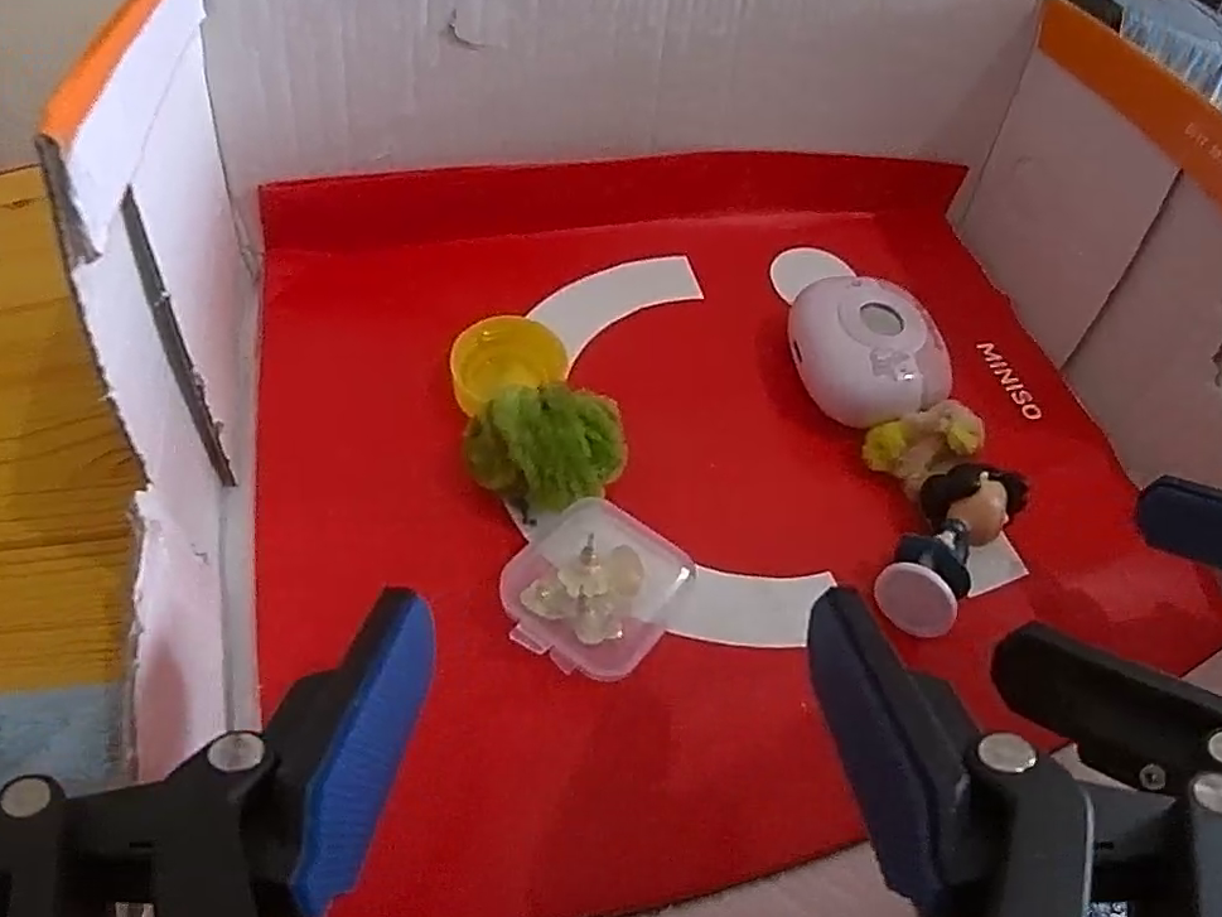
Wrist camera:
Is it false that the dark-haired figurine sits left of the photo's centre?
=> yes
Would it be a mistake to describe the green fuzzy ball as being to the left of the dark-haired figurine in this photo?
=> no
